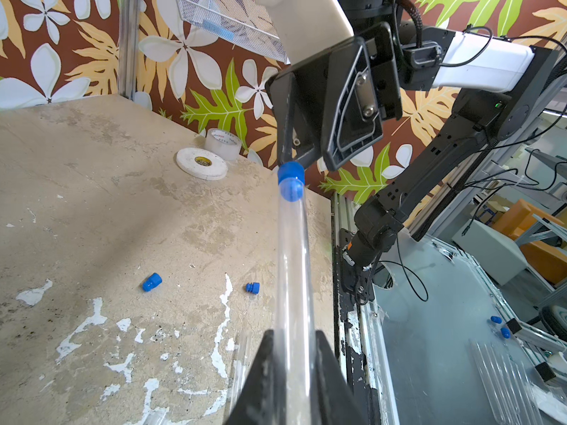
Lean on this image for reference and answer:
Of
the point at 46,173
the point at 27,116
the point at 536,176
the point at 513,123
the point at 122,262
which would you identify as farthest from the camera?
the point at 536,176

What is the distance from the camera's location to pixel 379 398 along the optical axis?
33.8 centimetres

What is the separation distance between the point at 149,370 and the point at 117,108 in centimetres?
63.4

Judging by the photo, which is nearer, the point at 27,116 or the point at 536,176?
the point at 27,116

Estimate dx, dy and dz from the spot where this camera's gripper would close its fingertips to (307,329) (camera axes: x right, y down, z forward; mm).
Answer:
(4, -13, -16)

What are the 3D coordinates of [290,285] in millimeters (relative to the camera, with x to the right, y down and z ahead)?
(3, 26, 90)

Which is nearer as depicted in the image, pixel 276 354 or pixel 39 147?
pixel 276 354

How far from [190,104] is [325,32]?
0.710m

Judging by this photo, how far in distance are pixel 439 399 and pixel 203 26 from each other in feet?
2.774

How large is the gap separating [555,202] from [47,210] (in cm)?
112.2

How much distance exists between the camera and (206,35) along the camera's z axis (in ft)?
2.170

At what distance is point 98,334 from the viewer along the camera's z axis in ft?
0.890

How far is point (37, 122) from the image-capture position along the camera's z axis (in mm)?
484

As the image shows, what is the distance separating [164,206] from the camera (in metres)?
0.453

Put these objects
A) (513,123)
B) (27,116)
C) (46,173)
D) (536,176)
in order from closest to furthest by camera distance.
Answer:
1. (513,123)
2. (46,173)
3. (27,116)
4. (536,176)

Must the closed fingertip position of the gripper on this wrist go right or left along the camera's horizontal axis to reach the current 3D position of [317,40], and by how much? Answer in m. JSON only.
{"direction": "right", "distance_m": 0.020}

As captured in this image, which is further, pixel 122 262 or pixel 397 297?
pixel 397 297

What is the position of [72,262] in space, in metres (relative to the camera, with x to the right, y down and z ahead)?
(-0.267, 0.059, 0.316)

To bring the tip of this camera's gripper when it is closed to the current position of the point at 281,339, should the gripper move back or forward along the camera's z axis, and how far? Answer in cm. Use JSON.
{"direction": "back", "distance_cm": 1.7}

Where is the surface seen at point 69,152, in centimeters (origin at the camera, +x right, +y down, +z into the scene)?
(-39.6, -10.6, 46.0)

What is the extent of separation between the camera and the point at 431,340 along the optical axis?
18.30 inches

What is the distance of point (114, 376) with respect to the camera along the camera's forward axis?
250 mm

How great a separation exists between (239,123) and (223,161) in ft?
0.591

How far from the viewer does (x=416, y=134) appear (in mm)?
664

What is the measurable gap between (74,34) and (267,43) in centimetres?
44.1

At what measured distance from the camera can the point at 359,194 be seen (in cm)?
78.3

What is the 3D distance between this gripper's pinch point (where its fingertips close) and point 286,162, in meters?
0.090
